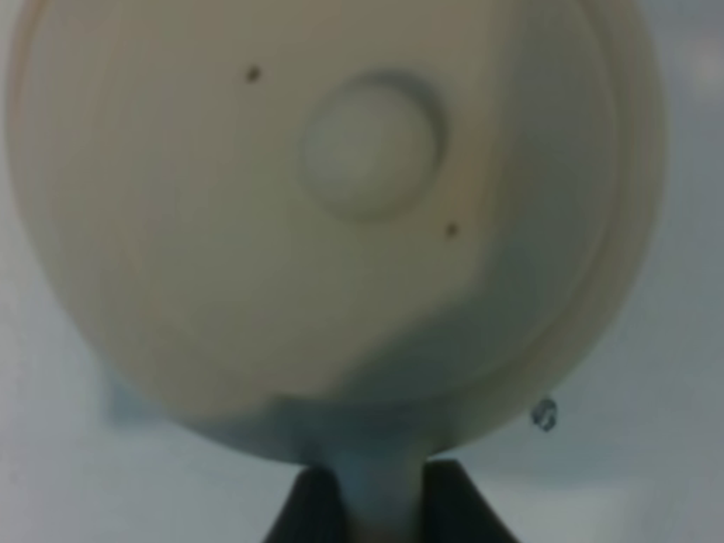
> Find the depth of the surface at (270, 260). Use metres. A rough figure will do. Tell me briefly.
Roughly 0.16 metres.
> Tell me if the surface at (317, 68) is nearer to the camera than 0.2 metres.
Yes
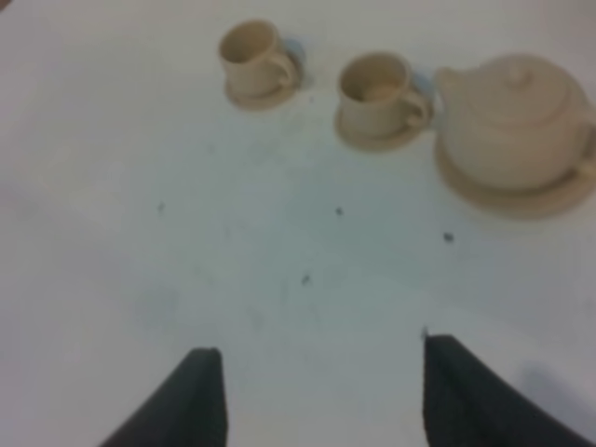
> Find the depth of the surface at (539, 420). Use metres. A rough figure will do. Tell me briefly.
Roughly 0.08 metres.
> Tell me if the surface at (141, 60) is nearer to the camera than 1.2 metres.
Yes
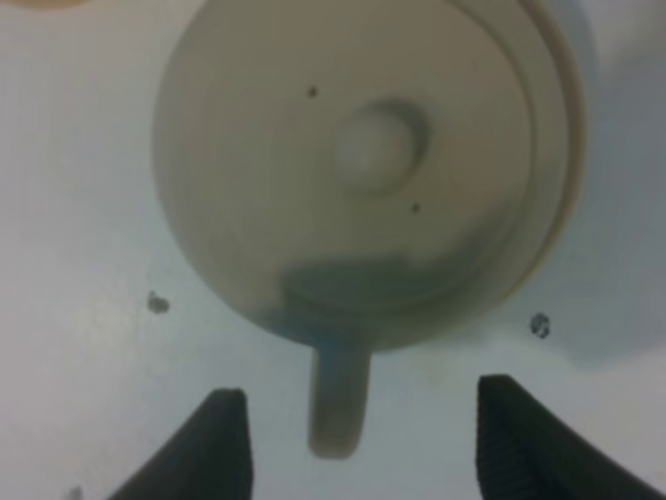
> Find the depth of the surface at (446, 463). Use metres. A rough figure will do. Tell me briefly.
Roughly 0.20 metres.
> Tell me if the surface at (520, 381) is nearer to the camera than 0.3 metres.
Yes
